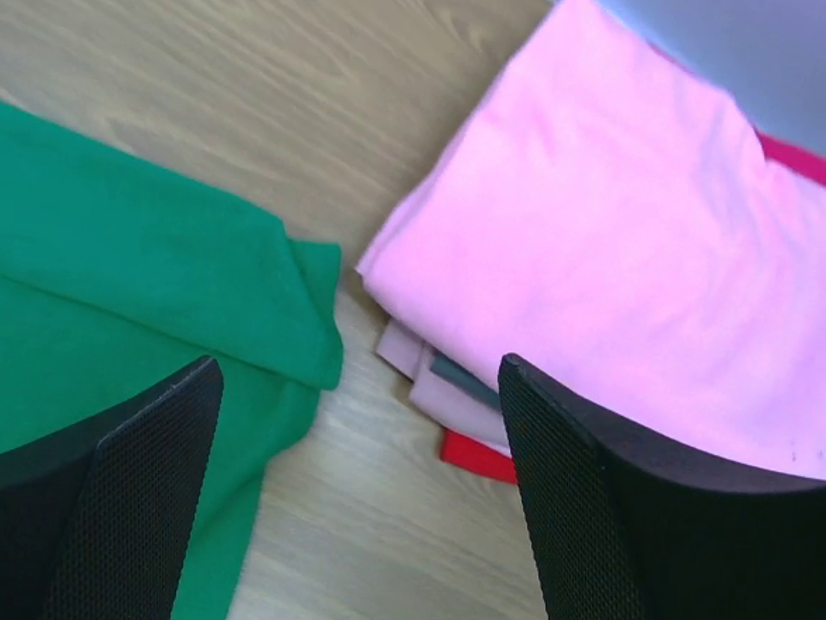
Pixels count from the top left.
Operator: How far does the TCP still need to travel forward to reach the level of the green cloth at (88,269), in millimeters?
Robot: 94
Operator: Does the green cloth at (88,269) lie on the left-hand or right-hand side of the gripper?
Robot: left
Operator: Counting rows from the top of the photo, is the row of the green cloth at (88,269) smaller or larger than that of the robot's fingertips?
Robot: smaller
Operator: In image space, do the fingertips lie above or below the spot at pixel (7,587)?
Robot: above
